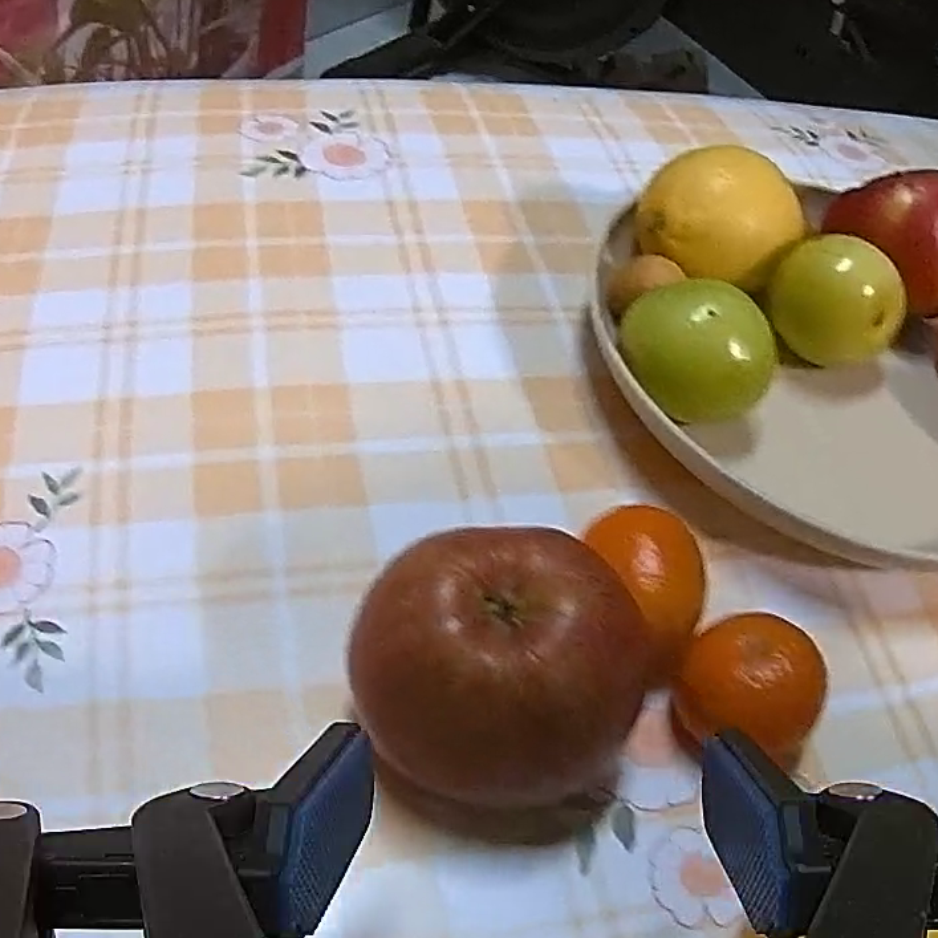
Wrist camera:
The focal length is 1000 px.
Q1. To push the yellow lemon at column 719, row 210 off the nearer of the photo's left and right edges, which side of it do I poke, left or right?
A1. Left.

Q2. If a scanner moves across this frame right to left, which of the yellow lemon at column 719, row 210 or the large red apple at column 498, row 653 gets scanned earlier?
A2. The yellow lemon.

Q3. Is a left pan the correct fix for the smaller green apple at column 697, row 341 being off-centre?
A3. No.

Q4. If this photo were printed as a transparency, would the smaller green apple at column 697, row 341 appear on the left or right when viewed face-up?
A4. Right.

